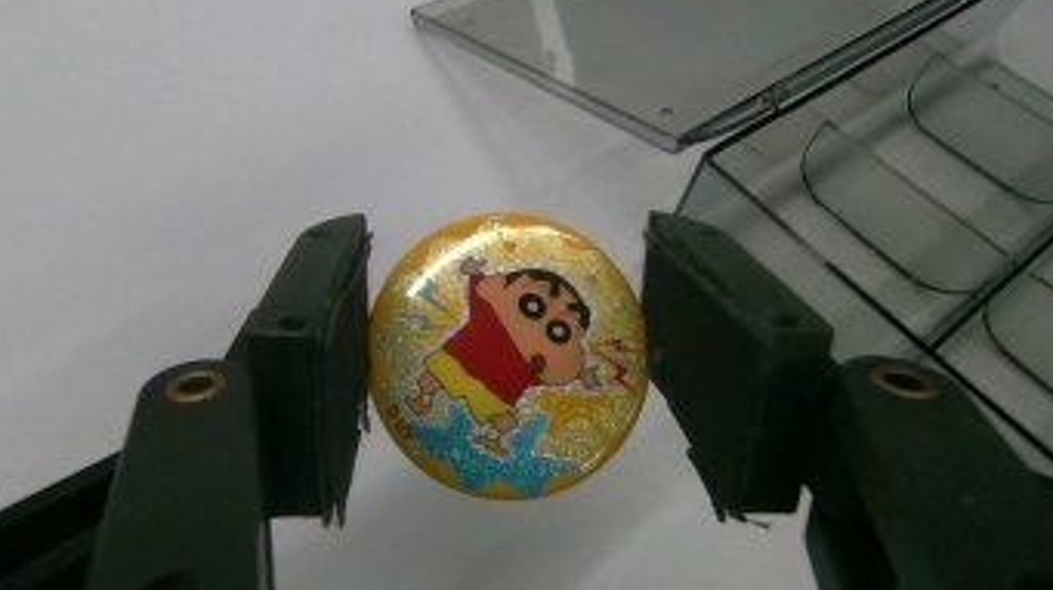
(1) Planning a pinch grasp: is the glittery gold round badge near column 507, row 375 narrower than the 5 cm finger gap? (yes/no)
Solution: Yes
